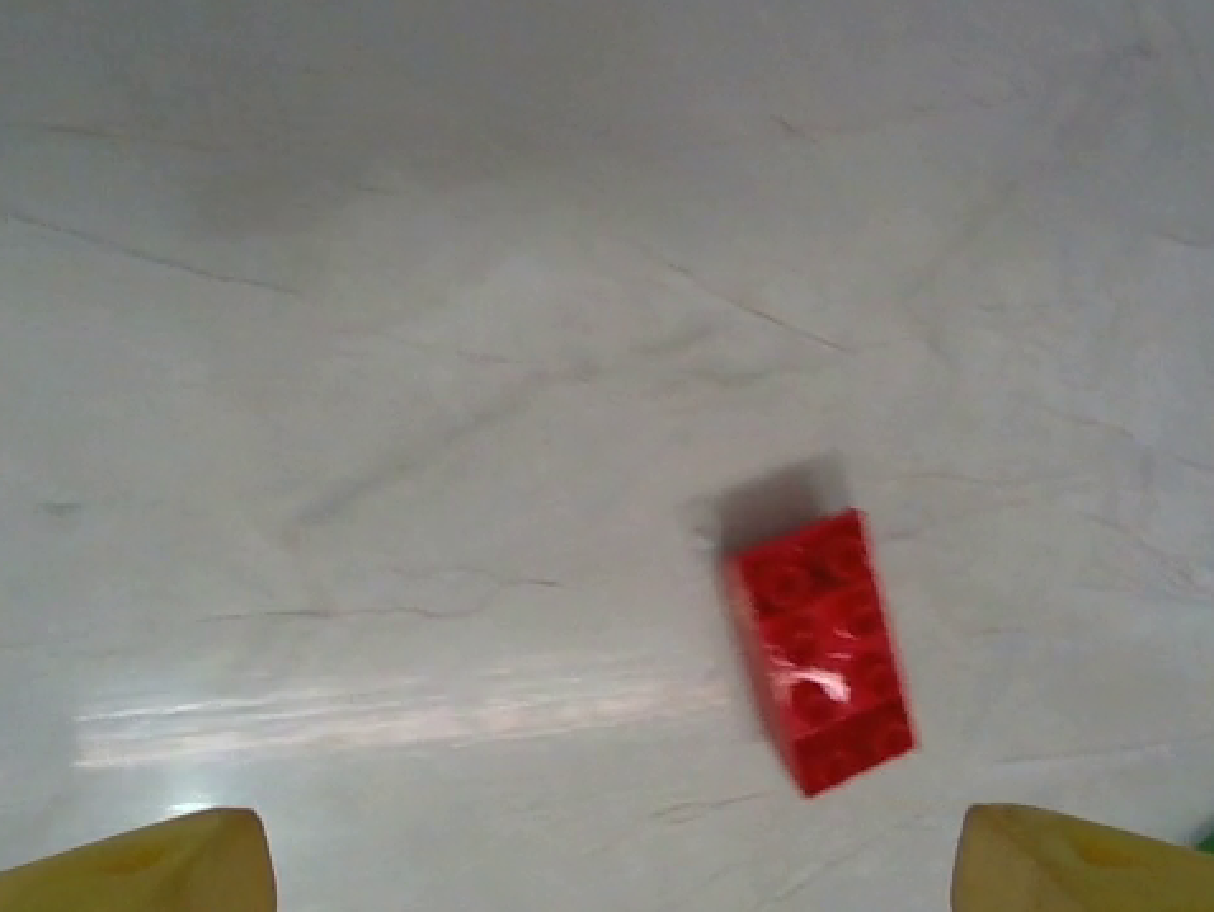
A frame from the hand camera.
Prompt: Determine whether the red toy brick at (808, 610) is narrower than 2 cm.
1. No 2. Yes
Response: 1

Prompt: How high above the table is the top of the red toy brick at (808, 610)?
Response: 2.2 cm

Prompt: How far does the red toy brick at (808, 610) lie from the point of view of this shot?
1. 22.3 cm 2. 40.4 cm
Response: 1

